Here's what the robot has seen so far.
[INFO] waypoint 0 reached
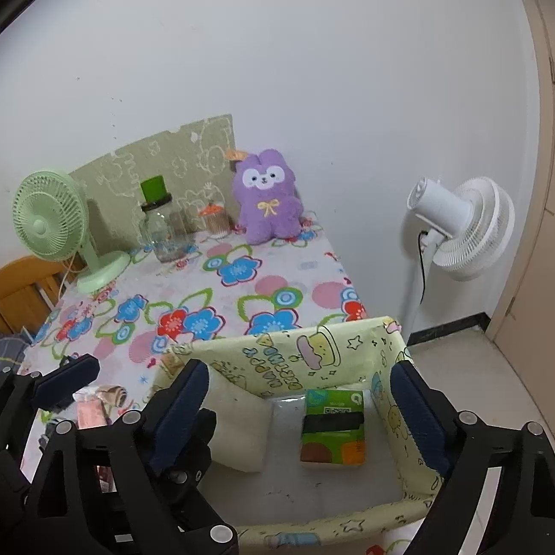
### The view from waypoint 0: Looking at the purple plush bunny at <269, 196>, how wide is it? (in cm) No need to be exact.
13

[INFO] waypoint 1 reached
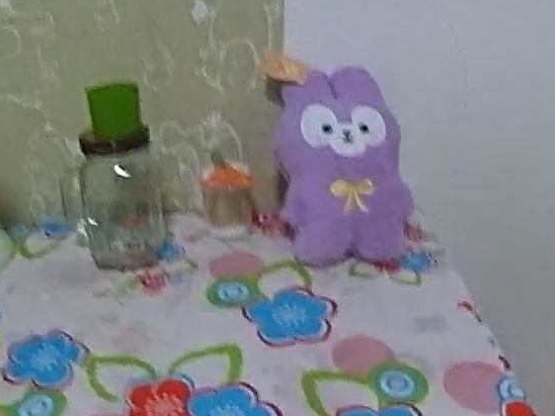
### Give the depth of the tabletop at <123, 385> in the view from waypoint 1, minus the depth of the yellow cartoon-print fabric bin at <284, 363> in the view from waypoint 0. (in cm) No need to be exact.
27

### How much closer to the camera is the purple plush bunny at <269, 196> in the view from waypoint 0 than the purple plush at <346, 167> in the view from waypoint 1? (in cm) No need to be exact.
11

